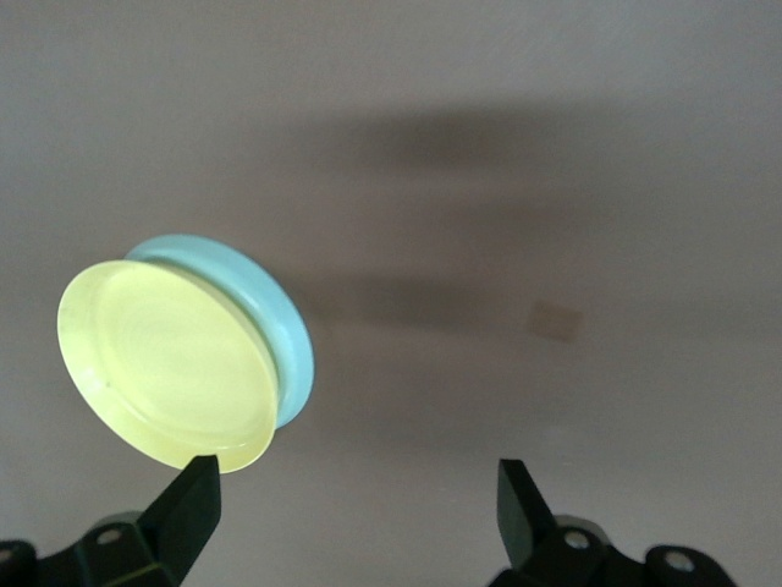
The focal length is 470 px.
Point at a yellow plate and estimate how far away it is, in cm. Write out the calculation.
Position in the image: (164, 355)
Endpoints: (80, 274), (261, 454)
Size in pixels = sqrt((261 - 80)**2 + (454 - 274)**2) = 255 px
Real size ~ 17.4 cm
Depth = focal length * real size / size in pixels = 470 * 17.4 / 255 = 32.1 cm
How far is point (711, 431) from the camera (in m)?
0.296
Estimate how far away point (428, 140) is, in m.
0.268
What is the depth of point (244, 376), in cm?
33.6
